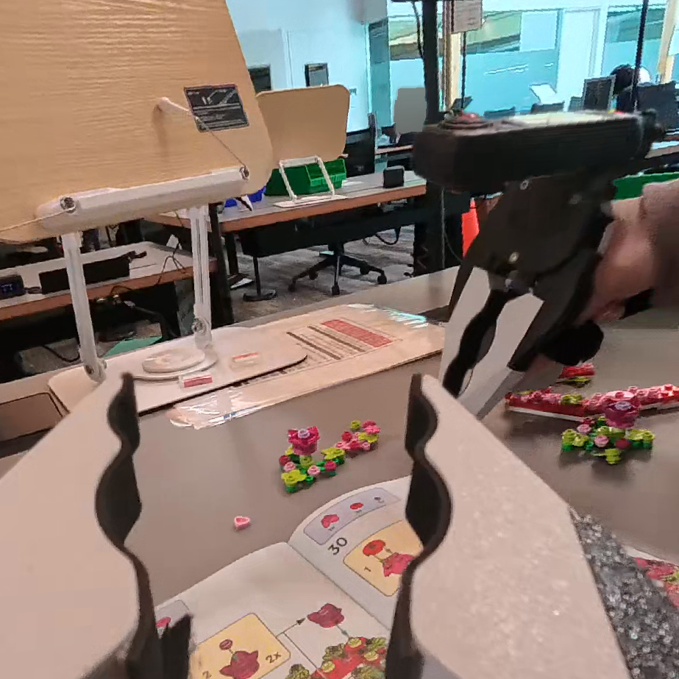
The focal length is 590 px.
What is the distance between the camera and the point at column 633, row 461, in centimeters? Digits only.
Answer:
35.7
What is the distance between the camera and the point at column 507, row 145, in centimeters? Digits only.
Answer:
30.8
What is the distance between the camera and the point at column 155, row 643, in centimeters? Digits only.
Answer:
7.2
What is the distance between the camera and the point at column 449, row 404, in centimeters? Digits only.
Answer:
12.1
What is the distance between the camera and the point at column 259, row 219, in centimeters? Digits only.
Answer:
189.0
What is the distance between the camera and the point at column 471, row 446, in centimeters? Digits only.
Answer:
10.7
